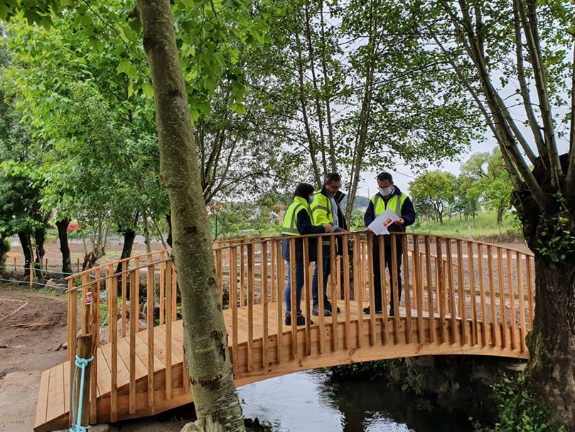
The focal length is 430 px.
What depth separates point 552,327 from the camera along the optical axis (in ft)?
16.2

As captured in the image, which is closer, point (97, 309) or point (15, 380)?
point (97, 309)

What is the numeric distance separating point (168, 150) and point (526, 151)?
4.78 m

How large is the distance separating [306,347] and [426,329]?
1.57m

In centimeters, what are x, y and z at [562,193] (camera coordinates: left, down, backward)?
(-316, -25, -479)

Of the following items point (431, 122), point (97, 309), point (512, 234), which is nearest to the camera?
point (97, 309)

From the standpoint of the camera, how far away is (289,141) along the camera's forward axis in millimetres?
8236

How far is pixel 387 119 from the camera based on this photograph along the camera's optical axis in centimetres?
698

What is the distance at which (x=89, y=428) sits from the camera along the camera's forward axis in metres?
3.42

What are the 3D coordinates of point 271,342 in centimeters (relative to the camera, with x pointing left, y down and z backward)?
(17, 131, -438)

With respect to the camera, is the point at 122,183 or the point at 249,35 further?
the point at 122,183

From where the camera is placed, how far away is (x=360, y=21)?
6.31 m

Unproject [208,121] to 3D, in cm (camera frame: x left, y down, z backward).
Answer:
(162, -195, -892)

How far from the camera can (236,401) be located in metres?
2.06

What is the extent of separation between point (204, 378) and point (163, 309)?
4392 millimetres

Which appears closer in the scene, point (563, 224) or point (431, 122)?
point (563, 224)

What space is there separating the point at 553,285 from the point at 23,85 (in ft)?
31.1

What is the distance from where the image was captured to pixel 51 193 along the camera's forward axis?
934cm

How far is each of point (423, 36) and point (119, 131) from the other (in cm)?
539

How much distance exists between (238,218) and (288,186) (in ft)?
5.47

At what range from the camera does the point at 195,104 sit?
3.53 metres

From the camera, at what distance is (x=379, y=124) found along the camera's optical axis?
7.08 m

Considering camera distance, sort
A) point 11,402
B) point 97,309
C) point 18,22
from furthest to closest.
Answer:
point 18,22
point 11,402
point 97,309
